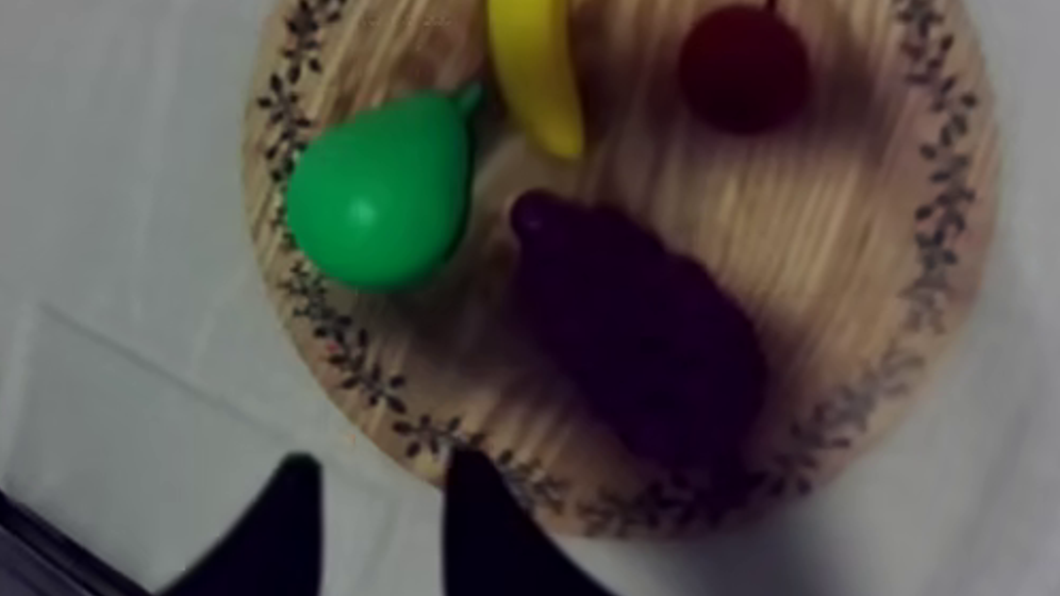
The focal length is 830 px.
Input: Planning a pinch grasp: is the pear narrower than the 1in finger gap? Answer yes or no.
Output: no
